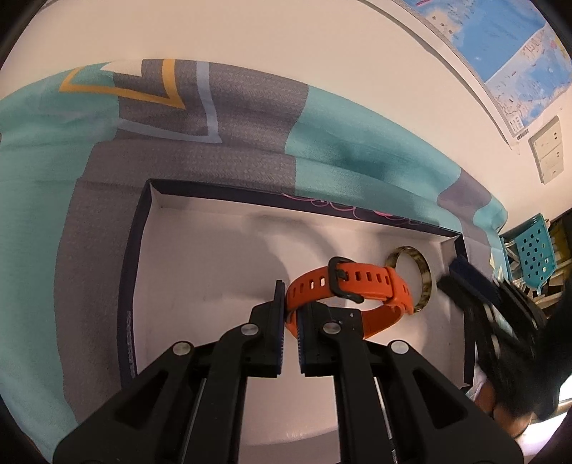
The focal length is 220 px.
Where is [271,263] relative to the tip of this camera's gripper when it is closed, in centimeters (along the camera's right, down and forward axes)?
(-1.0, -1.4, 0.6)

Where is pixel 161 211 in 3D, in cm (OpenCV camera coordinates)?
(-7.9, -1.2, 12.0)

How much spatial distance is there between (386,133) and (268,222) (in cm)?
15.5

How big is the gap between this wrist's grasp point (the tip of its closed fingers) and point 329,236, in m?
0.050

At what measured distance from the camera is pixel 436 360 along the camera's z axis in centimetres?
16.0

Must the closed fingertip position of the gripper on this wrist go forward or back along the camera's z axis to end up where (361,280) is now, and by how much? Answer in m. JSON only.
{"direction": "back", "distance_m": 0.044}

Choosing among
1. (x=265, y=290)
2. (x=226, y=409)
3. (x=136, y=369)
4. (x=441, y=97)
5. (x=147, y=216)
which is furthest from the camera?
(x=441, y=97)

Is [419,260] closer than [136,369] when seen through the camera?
No

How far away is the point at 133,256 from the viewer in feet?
0.295

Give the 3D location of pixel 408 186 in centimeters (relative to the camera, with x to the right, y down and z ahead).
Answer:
(15.9, -5.7, 25.5)

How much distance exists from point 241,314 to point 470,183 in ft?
1.238

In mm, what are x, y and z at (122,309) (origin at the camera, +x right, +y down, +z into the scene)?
(-76, 37, 75)

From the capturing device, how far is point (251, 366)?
0.062 m

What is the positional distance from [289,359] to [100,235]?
141 mm

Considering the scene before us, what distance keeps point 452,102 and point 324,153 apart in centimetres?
16.1

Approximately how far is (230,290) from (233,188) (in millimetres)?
58

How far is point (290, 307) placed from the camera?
3.60 inches

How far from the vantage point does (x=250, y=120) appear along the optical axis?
0.567 feet

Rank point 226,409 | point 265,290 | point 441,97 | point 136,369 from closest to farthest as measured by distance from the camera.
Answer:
point 226,409 < point 136,369 < point 265,290 < point 441,97

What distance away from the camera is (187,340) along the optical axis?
0.102 metres

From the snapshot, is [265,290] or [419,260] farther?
[419,260]

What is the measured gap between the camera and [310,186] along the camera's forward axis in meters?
0.165

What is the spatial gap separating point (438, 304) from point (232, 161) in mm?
241

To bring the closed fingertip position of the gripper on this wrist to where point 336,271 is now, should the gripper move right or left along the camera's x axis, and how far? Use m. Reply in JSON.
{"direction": "right", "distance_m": 0.020}

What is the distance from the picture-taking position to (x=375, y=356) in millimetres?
66

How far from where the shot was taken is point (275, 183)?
0.155m

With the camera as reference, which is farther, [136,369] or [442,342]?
[442,342]
